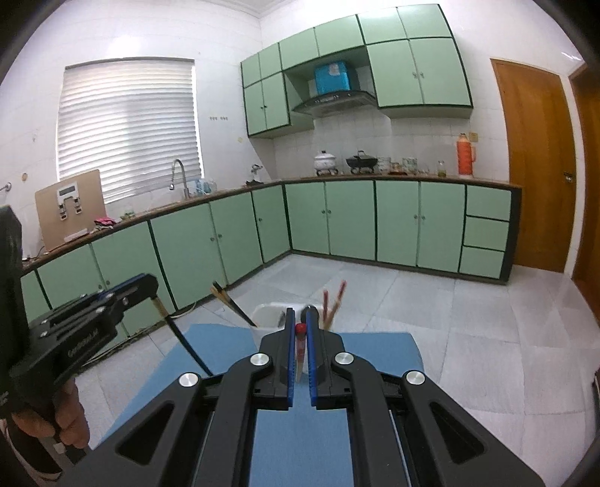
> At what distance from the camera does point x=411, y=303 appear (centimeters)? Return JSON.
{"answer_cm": 138.2}
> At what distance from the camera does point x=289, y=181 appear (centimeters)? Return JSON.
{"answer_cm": 218.9}
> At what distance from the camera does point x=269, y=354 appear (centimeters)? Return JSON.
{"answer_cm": 8.6}
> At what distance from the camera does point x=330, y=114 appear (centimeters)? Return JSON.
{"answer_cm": 217.5}
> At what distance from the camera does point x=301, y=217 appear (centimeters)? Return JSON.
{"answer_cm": 227.1}
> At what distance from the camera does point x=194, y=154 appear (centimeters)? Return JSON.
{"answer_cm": 194.4}
